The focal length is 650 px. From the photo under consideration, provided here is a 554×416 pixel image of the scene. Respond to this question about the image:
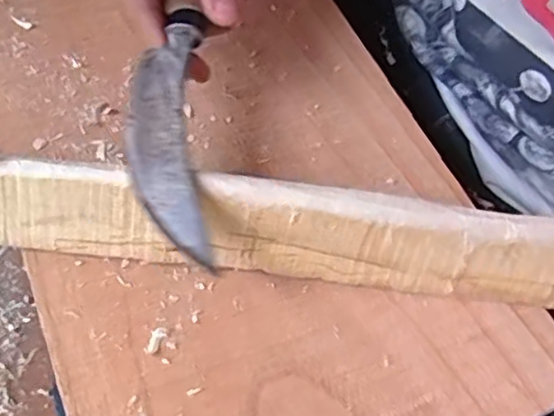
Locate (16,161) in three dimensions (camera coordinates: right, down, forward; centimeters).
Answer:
(-9.9, -1.8, 23.9)

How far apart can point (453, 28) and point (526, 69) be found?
48mm

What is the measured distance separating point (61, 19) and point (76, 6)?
0.012 metres

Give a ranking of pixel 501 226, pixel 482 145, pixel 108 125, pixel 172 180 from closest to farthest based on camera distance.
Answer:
pixel 172 180, pixel 501 226, pixel 108 125, pixel 482 145

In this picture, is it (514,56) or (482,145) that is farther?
(482,145)

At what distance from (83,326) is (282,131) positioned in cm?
13.8

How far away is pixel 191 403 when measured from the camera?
24.1 centimetres

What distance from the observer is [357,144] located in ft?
1.079

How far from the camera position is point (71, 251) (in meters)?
0.260

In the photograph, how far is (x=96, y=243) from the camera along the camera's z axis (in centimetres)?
25.8

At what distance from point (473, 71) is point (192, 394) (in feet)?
0.740

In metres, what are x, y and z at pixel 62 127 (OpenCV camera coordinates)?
(-0.101, -0.037, 0.297)

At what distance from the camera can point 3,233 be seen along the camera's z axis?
252 millimetres

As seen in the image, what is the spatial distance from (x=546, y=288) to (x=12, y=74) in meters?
0.265

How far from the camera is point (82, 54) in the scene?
12.78 inches

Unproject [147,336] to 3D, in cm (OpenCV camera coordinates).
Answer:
(-5.1, 5.1, 25.1)

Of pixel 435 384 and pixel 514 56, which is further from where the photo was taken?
pixel 514 56

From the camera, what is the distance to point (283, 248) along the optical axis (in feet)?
0.874

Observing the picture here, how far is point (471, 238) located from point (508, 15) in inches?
4.62

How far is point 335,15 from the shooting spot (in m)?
0.378

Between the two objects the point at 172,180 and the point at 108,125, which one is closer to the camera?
the point at 172,180

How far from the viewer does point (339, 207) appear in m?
0.259

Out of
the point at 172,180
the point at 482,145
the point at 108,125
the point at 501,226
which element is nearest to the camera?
the point at 172,180
